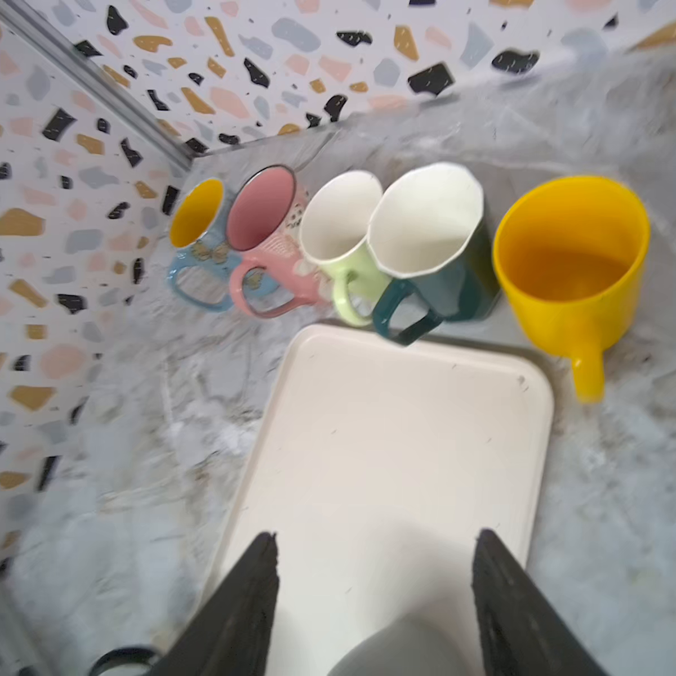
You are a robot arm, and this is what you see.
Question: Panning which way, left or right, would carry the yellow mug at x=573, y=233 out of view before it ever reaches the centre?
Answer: left

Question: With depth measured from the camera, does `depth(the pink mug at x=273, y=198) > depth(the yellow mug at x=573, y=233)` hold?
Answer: yes

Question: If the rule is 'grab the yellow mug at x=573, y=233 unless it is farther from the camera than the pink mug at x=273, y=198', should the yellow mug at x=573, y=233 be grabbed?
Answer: yes

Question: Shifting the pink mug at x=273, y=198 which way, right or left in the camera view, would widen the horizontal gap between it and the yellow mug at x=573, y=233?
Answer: left

